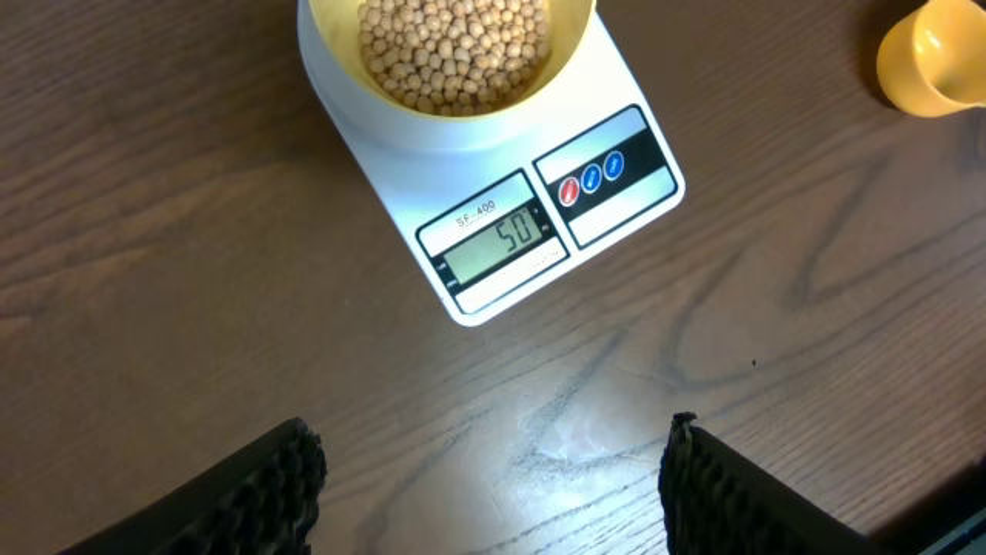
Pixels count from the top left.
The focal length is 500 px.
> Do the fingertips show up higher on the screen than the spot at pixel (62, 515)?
yes
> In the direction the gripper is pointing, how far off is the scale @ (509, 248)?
7.1 inches
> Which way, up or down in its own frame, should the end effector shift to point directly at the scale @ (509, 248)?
down
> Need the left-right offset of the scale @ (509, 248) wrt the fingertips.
right 0.3 inches
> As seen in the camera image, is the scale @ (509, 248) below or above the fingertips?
above
